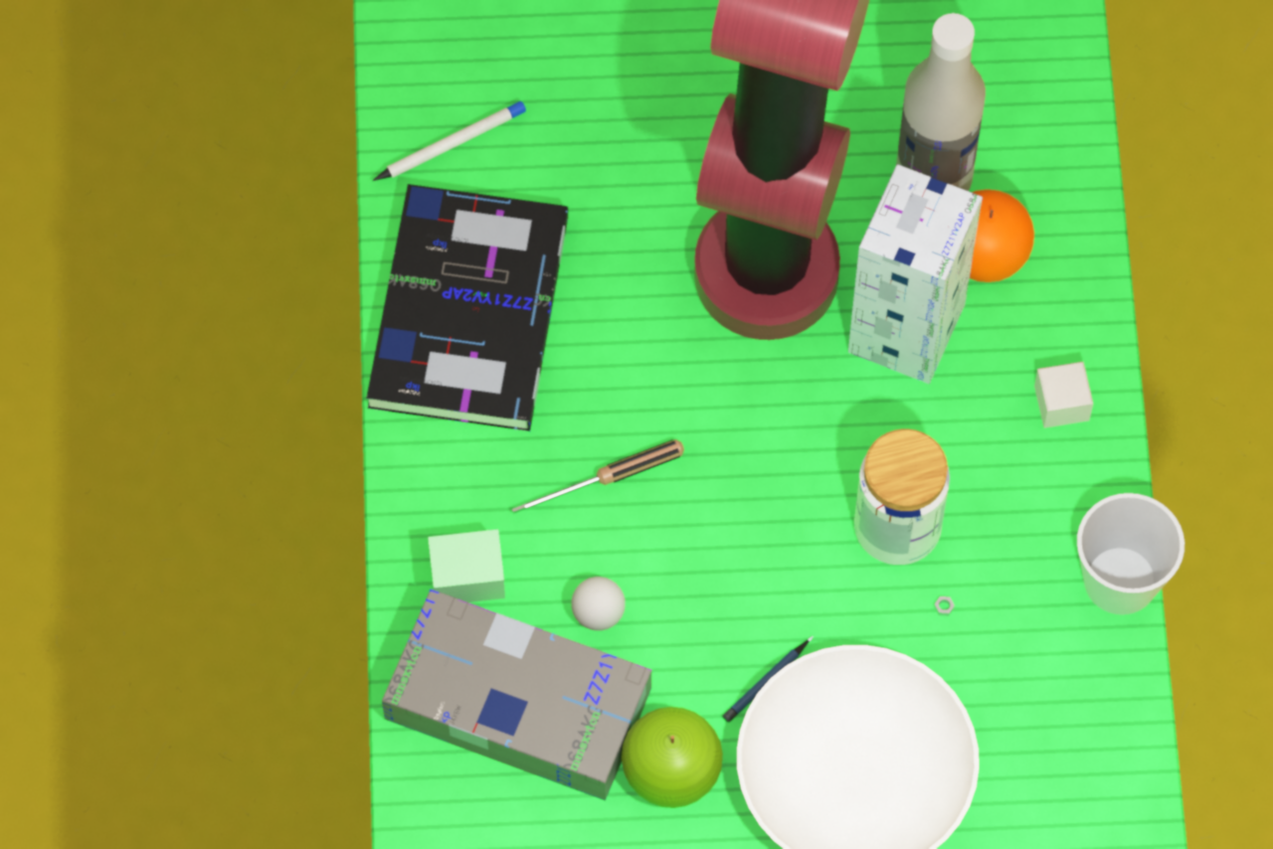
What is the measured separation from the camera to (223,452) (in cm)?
414.1

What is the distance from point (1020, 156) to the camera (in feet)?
11.379

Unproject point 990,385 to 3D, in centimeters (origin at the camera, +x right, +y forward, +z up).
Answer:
(26.7, 339.2, 3.0)

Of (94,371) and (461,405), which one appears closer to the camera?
(461,405)

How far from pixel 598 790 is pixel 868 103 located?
0.605 metres

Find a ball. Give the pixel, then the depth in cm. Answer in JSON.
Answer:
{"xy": [598, 603], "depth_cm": 328.0}

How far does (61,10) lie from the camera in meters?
4.324

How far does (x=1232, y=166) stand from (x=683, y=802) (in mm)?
1274

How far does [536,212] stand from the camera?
3427 mm

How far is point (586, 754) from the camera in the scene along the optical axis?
3230 mm

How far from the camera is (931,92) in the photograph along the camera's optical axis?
3304mm

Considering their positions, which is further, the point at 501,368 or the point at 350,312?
the point at 350,312

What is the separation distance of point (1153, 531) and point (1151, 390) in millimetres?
880

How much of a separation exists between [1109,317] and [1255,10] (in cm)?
99.3

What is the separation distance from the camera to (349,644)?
4.066 meters

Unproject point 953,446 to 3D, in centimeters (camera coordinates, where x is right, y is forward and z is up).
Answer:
(23.8, 337.2, -1.7)

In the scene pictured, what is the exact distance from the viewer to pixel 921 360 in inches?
132.24

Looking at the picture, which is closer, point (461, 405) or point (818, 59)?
point (818, 59)

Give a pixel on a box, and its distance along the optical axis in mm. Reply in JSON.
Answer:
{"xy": [516, 694], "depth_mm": 3248}
